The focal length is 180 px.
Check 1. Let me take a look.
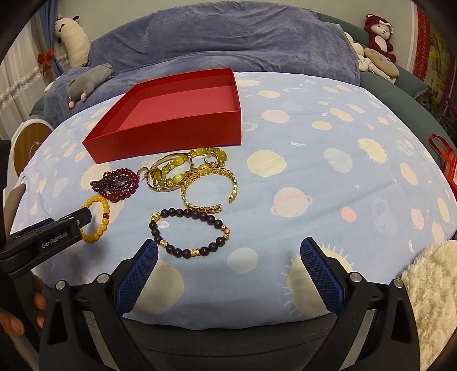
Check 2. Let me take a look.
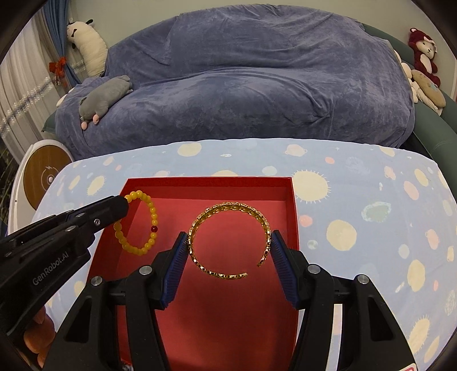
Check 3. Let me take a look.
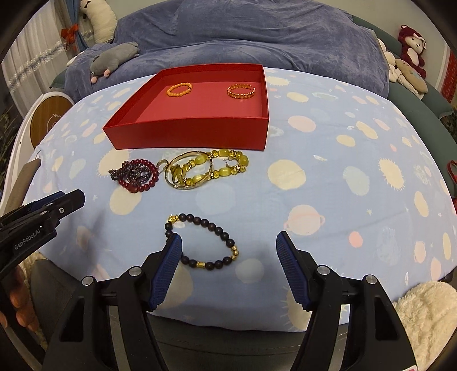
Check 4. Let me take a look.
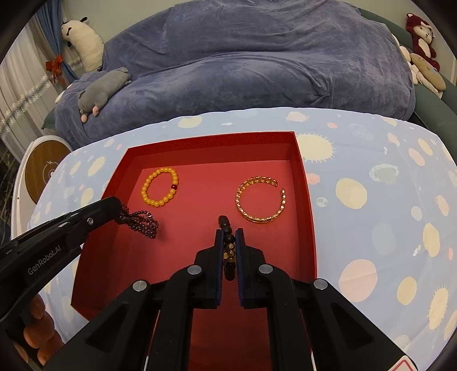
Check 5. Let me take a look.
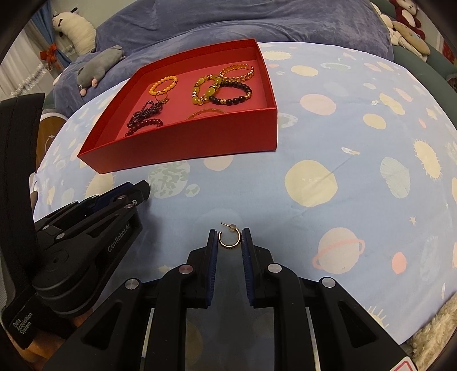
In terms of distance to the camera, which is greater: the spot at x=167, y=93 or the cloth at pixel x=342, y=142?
spot at x=167, y=93
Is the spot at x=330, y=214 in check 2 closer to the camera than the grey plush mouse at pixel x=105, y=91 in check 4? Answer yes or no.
Yes.
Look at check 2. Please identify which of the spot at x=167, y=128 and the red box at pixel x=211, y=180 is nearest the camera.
red box at pixel x=211, y=180
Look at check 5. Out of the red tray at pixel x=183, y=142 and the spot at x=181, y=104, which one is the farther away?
spot at x=181, y=104
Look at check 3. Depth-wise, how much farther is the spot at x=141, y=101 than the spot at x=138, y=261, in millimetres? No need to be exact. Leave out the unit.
140
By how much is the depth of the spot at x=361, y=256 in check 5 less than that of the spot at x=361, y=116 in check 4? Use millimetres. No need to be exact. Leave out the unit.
167
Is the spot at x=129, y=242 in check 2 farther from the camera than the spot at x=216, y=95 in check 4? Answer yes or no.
No.
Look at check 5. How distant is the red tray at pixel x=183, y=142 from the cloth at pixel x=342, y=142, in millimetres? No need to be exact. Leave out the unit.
159
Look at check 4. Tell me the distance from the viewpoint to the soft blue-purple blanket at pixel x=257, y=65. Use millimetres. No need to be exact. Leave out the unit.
612
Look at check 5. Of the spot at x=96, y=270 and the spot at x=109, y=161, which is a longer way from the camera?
spot at x=109, y=161
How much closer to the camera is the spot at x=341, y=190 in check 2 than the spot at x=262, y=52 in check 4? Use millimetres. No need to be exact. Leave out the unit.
498
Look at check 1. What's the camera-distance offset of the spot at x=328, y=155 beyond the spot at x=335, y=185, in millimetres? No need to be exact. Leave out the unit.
31
